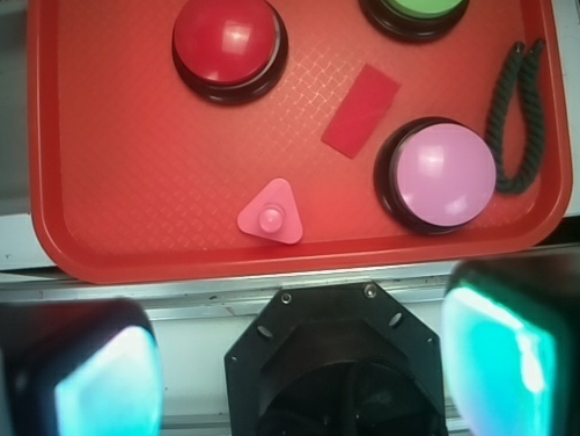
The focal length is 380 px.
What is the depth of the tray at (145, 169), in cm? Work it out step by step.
Actual span: about 39.6 cm
Edges: (29, 94), (561, 76)
Span in the image = sqrt((561 - 29)^2 + (94 - 76)^2) = 532 px
Distance from the camera = focal length * actual span / span in the image = 380 * 39.6 / 532 = 28.3 cm
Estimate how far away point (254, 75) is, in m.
0.259
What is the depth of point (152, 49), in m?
0.276
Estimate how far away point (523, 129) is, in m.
0.287
